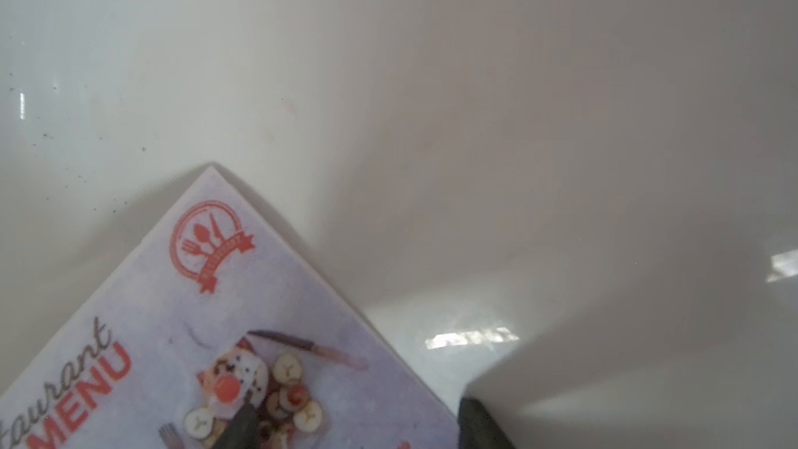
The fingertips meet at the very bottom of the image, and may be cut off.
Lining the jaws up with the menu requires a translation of 41 mm to the left and 15 mm up.
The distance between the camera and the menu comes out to 104 mm.
